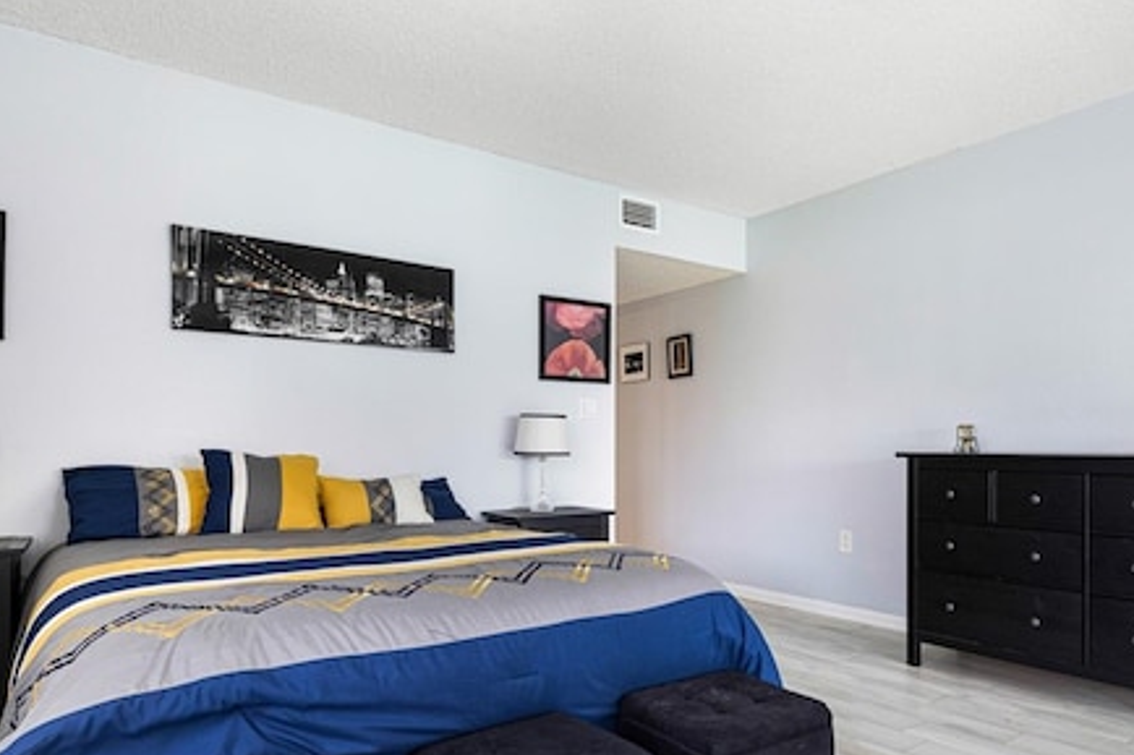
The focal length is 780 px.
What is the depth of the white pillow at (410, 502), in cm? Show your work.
Endpoints: (406, 474), (414, 524)
True size ≈ 22.6 cm
Apparent size = √((414 - 406)² + (524 - 474)²) = 51 px
Distance = focal length × true size / apparent size = 780 × 22.6 / 51 = 345.6 cm
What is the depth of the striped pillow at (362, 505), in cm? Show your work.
Endpoints: (319, 502), (395, 502)
True size ≈ 32.1 cm
Apparent size = 395 - 319 = 76 px
Distance = focal length × true size / apparent size = 780 × 32.1 / 76 = 329.4 cm
